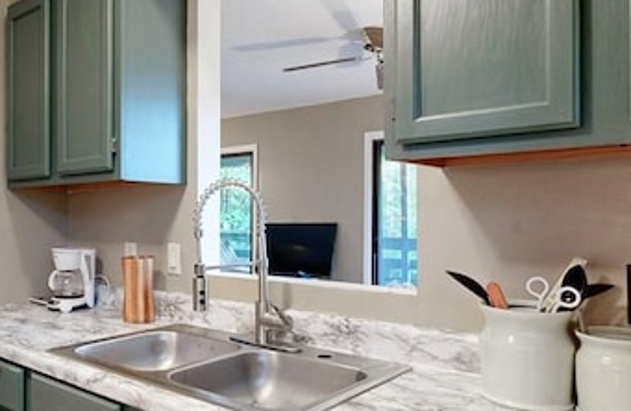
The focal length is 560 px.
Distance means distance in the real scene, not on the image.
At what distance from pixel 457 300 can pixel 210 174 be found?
1.04 m

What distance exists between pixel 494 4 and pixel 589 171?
1.34 ft

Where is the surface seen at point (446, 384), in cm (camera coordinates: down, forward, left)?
(39, 127, -28)

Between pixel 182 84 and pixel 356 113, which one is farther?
pixel 356 113

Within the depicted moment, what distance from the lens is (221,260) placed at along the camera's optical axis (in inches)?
80.5

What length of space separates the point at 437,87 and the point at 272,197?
517 cm

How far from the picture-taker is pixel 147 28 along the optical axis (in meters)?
1.89

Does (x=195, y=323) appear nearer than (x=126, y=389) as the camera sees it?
No

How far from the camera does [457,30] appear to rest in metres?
1.11

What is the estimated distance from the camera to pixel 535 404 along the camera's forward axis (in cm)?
110

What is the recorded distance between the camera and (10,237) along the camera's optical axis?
7.34 ft

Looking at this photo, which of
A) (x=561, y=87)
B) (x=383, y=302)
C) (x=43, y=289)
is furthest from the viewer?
(x=43, y=289)

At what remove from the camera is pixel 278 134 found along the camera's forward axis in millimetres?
6183

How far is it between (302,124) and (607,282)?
4953 mm

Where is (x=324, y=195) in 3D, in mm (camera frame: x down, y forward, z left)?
(-101, 5792, -73)

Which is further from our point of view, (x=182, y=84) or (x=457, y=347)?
(x=182, y=84)

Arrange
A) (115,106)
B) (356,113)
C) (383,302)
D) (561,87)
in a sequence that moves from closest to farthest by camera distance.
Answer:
(561,87) → (383,302) → (115,106) → (356,113)

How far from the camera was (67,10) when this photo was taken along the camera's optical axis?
1978 mm

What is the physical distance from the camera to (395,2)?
1.20 meters

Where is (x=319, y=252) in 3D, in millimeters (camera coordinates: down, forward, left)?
(466, 5537, -16)

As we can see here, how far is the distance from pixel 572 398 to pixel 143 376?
895 mm

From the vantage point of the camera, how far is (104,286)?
7.28 ft

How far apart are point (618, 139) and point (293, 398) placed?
97 centimetres
